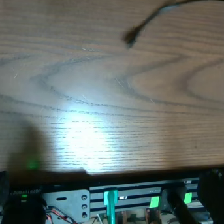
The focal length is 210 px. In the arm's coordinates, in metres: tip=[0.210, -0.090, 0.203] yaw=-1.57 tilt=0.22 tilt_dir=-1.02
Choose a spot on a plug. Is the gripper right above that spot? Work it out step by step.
Plug: at (131, 37)
Spot straight below the gripper: (75, 79)
Error right in the picture ≈ 0.076 m
Error up in the picture ≈ 0.056 m
Picture right, in the arm's axes = (cos(yaw), sin(yaw)) = (cos(-1.57), sin(-1.57)) = (0.001, -1.000)
Picture up, in the arm's axes = (-sin(yaw), cos(yaw)) = (1.000, 0.001)
Move = error right × picture right + error up × picture up = 0.076 × (0.001, -1.000) + 0.056 × (1.000, 0.001) = (0.056, -0.076) m
Goal = tip + move = (0.210, -0.090) + (0.056, -0.076) = (0.266, -0.166) m
Distance to move = √(0.056² + (-0.076)²) = 0.094 m
Lined up (within 0.02 m)? 0.094 ≥ 0.02, so no
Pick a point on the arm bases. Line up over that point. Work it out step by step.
Arm bases: at (109, 191)
Spot straight below the gripper: (75, 79)
Error right in the picture ≈ 0.049 m
Error up in the picture ≈ -0.184 m
Picture right, in the arm's axes = (cos(yaw), sin(yaw)) = (cos(-1.57), sin(-1.57)) = (0.001, -1.000)
Picture up, in the arm's axes = (-sin(yaw), cos(yaw)) = (1.000, 0.001)
Move = error right × picture right + error up × picture up = 0.049 × (0.001, -1.000) + (-0.184) × (1.000, 0.001) = (-0.184, -0.049) m
Goal = tip + move = (0.210, -0.090) + (-0.184, -0.049) = (0.026, -0.139) m
Distance to move = √((-0.184)² + (-0.049)²) = 0.190 m
Already lined up (within 0.02 m)? 0.190 ≥ 0.02, so no
